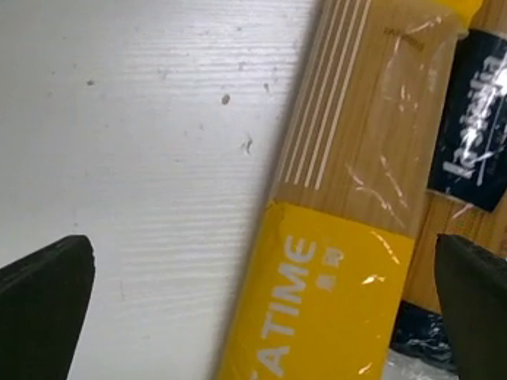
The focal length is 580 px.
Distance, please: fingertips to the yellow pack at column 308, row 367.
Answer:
155 mm
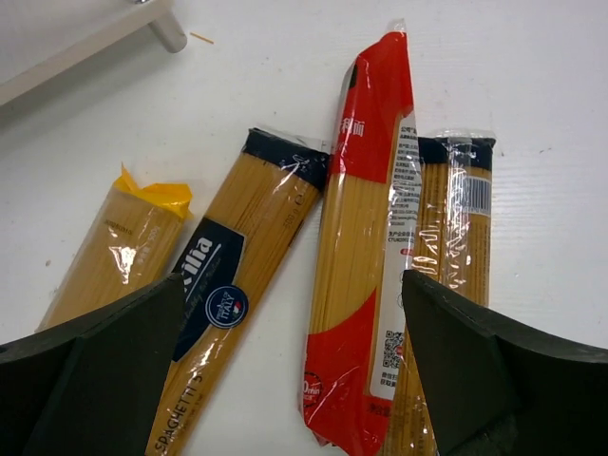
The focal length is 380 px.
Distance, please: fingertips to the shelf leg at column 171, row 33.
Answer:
306 mm
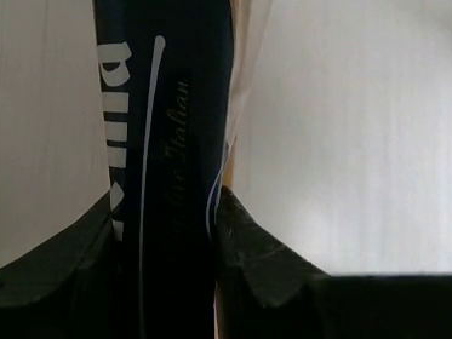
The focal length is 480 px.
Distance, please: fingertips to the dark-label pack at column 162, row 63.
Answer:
63 mm
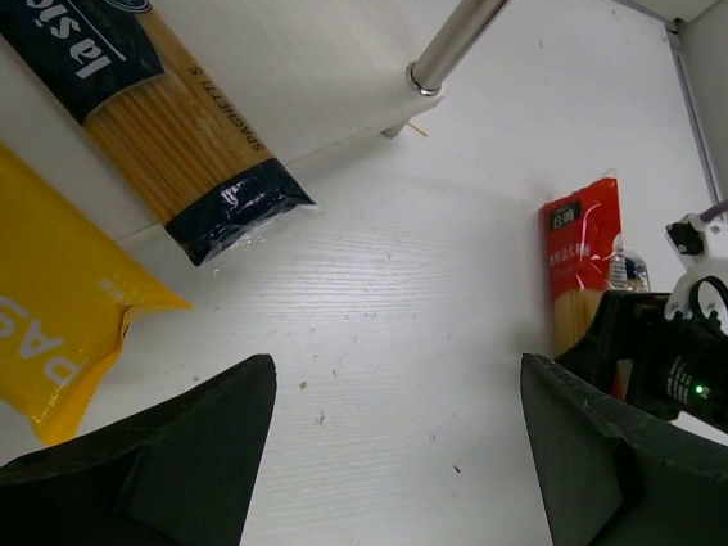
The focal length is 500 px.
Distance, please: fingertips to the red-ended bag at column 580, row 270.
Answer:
349 mm
